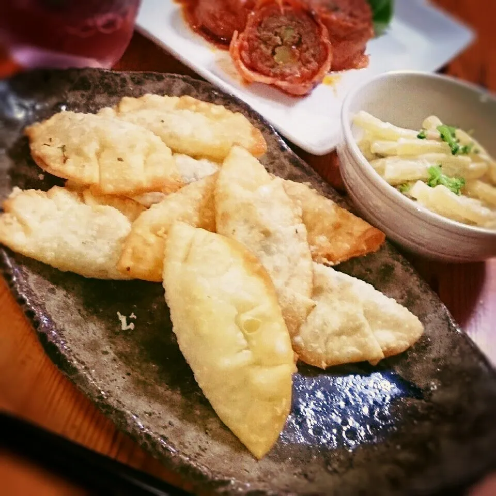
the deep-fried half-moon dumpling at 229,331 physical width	36mm
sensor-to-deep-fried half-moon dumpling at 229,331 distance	244mm
